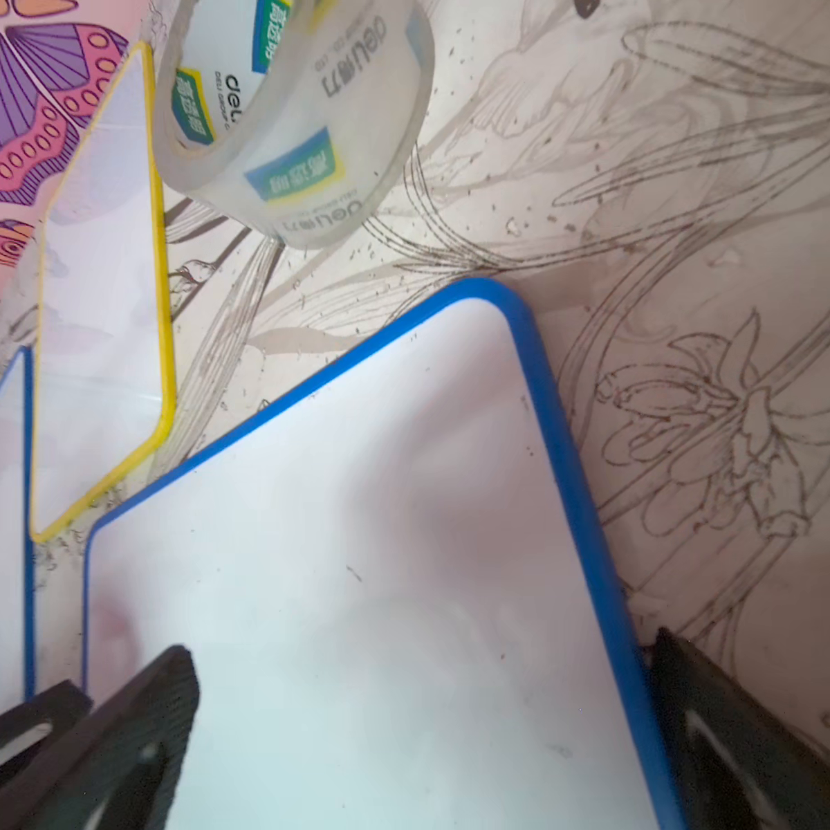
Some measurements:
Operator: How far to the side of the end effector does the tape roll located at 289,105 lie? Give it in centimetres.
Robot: Left: 4.0 centimetres
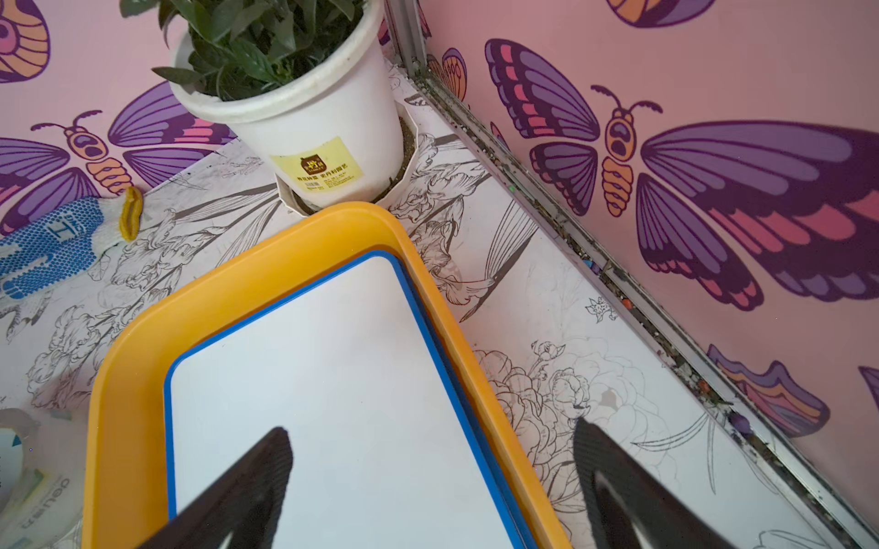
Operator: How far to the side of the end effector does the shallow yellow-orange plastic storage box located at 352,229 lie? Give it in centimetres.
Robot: Left: 6.6 centimetres
